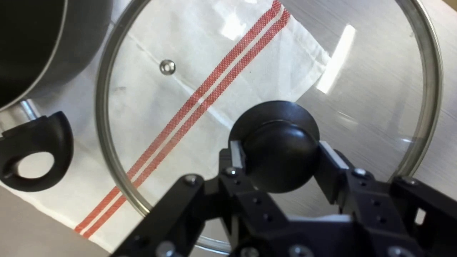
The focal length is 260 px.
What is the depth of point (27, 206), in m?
0.360
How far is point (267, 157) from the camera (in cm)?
14.7
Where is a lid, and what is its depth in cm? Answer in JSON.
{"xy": [207, 57], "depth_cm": 28.2}
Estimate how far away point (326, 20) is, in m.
0.264
